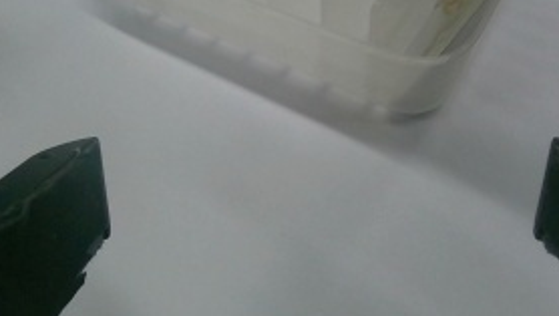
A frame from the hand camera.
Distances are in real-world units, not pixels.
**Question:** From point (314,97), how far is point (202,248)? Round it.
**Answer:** 9 cm

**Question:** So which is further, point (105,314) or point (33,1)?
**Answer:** Point (33,1)

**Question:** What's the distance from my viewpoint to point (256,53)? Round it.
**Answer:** 25 cm

